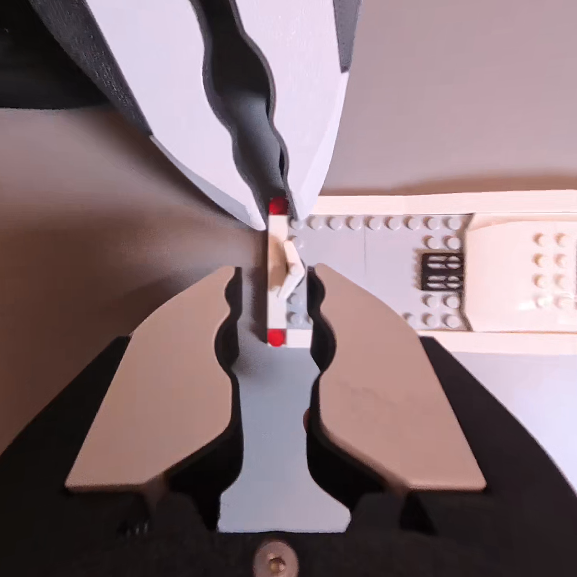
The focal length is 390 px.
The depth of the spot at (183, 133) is 127 millimetres.
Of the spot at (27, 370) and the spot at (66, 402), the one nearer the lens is the spot at (66, 402).
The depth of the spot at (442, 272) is 160 millimetres.
